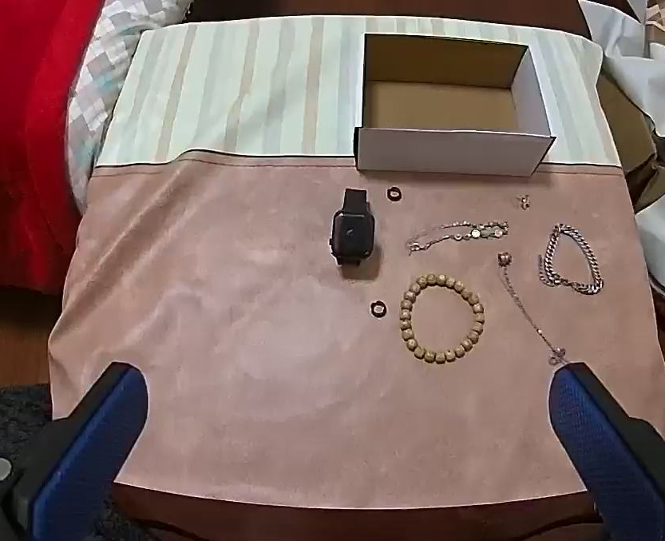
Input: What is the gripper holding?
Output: Nothing
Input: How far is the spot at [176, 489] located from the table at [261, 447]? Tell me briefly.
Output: Estimated: 0.083 metres.
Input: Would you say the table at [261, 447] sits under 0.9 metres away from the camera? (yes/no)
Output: Yes
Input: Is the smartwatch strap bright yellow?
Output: No, the smartwatch strap is black.
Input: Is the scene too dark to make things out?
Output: No, it's lit well enough
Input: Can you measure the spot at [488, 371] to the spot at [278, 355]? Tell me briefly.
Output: Close to 0.179 metres.
